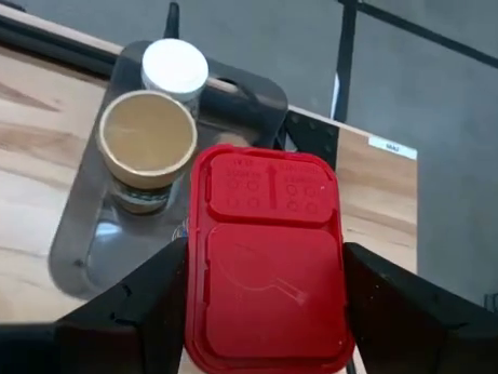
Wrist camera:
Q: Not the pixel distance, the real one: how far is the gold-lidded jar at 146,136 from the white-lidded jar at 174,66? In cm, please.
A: About 5.8 cm.
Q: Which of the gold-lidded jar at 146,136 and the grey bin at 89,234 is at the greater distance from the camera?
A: The grey bin, by depth.
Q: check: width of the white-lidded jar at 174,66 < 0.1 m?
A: yes
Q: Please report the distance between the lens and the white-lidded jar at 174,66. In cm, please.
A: The camera is 24.2 cm from the white-lidded jar at 174,66.
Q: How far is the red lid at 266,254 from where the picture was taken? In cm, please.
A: The red lid at 266,254 sits about 9.6 cm away.
